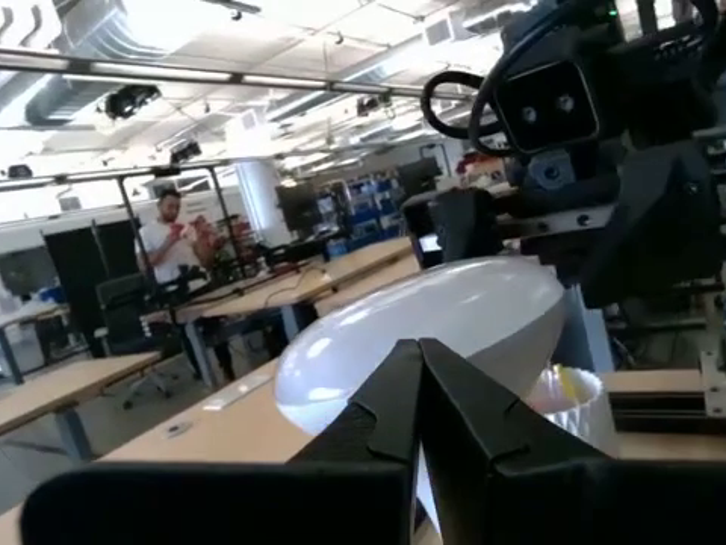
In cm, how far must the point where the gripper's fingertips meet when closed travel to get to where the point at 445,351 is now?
1.4

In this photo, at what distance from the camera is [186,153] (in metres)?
5.47

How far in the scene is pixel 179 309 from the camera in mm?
3369

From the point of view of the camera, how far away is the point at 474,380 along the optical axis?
81 mm

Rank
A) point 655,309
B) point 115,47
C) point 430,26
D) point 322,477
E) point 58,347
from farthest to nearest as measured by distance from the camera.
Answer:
1. point 430,26
2. point 58,347
3. point 115,47
4. point 655,309
5. point 322,477

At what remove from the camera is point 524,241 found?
24.8 centimetres

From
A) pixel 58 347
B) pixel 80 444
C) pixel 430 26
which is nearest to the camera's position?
pixel 80 444

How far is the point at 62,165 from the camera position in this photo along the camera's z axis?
16.680ft

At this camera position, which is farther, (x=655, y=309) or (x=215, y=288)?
(x=215, y=288)

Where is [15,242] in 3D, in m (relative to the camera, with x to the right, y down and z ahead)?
(-3.421, -0.290, 4.900)

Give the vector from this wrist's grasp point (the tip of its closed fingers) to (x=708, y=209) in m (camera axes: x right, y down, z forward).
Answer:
(0.119, -0.044, 0.073)

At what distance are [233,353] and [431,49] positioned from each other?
3.83 m

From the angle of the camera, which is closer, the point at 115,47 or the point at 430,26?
the point at 115,47

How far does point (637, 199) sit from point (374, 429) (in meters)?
0.17

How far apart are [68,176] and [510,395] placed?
19.290ft

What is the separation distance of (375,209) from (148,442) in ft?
14.66

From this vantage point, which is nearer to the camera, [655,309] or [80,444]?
[80,444]

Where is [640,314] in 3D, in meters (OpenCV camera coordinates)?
(1.518, 0.228, 2.614)

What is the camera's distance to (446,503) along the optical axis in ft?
0.26

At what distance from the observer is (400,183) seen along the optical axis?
5.59m

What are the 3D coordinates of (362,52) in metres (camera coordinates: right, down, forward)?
(-0.003, -2.357, 5.253)

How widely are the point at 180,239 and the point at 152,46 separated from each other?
137.3cm

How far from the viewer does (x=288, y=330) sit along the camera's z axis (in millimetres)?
2741

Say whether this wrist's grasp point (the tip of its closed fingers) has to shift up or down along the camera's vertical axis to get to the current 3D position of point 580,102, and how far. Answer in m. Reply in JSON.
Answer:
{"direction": "up", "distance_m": 0.098}

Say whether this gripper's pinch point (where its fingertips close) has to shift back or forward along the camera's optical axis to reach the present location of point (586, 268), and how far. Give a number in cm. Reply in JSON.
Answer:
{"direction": "forward", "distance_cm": 6.3}

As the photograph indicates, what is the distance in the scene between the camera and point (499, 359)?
0.398 feet

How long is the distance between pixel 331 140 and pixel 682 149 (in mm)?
5893
